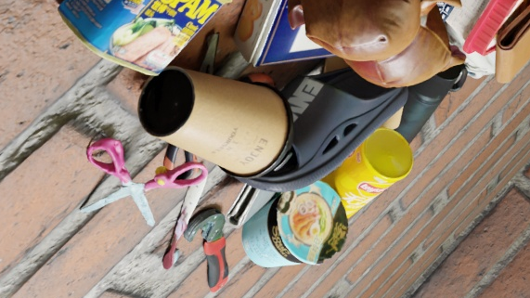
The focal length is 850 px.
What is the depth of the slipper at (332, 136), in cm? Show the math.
Opposite edges: (236, 176), (407, 89)
Real size across the line of sight ≈ 20.5 cm
Size in the image = √((407 - 236)² + (176 - 89)²) = 192 px
Distance = focal length × real size / size in the image = 850 × 20.5 / 192 = 90.8 cm
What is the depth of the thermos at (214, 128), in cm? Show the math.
Opposite edges: (138, 107), (289, 138)
Real size across the line of sight ≈ 13.7 cm
Size in the image = √((289 - 138)² + (138 - 107)²) = 154 px
Distance = focal length × real size / size in the image = 850 × 13.7 / 154 = 75.6 cm
